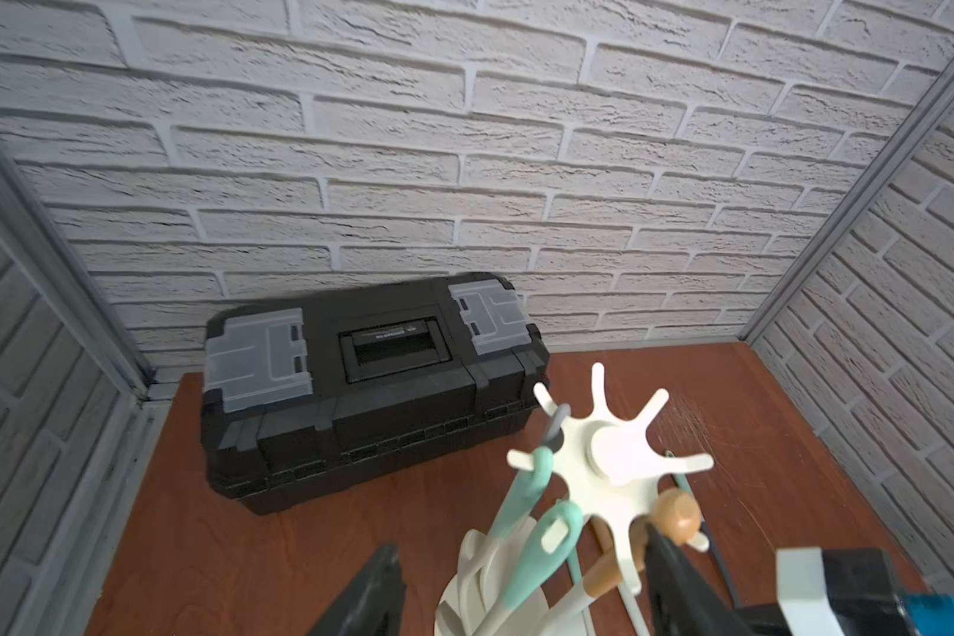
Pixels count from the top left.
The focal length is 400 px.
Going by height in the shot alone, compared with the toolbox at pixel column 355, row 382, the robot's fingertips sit lower.
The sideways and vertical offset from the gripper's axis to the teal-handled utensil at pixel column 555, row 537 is 1.2cm right and 6.8cm down.
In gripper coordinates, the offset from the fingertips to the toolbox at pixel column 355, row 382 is 19.8cm left, 17.0cm down and 31.6cm forward.
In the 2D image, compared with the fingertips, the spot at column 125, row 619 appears lower.
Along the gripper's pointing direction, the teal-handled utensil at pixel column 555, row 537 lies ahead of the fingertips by 5.5cm.
